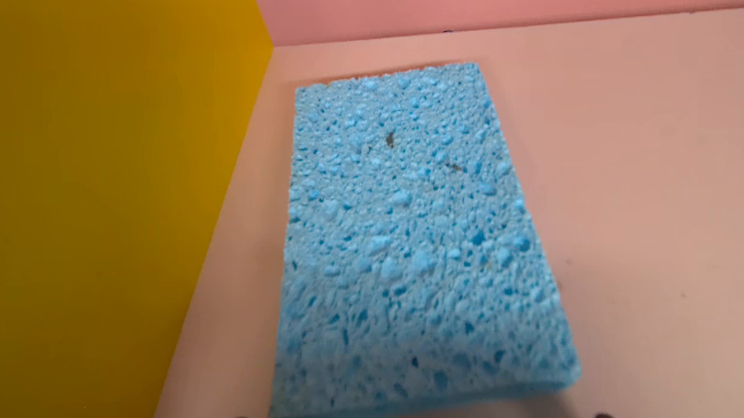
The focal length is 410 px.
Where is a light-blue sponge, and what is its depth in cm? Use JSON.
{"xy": [422, 315], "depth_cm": 10.6}
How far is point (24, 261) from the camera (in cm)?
7.9
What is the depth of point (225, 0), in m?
0.165
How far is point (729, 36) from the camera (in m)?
0.181
